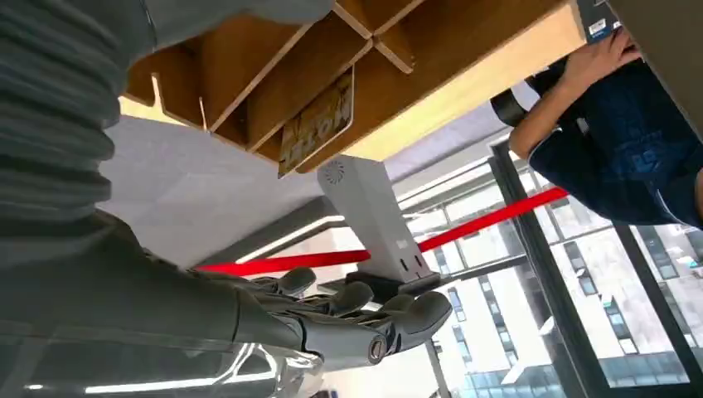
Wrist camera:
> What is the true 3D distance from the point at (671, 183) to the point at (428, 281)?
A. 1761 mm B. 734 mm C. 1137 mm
B.
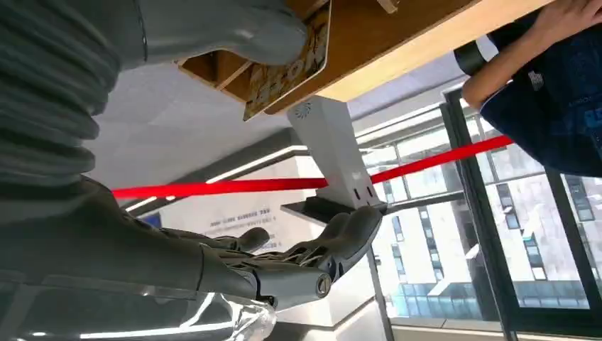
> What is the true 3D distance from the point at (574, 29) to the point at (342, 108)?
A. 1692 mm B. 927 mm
B.
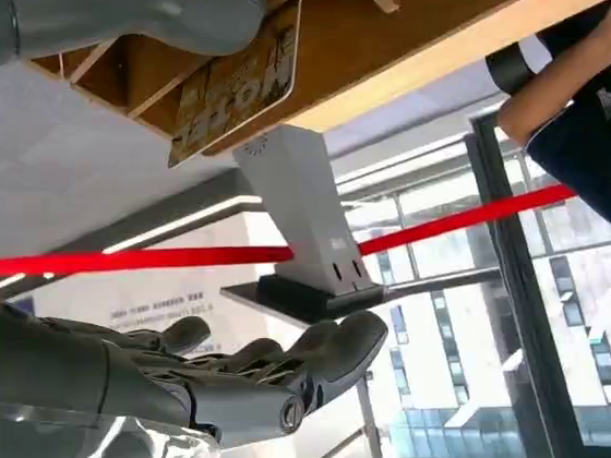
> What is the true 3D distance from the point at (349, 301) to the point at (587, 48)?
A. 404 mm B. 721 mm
B.
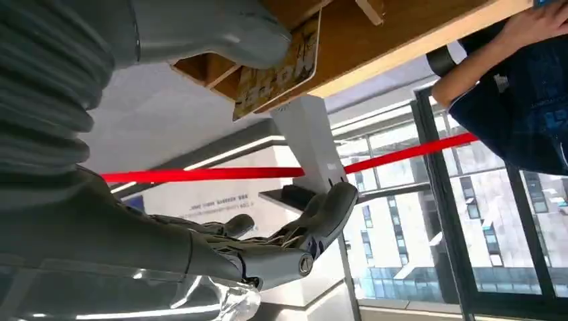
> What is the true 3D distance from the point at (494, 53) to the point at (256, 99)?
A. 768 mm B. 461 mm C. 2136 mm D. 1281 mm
A.
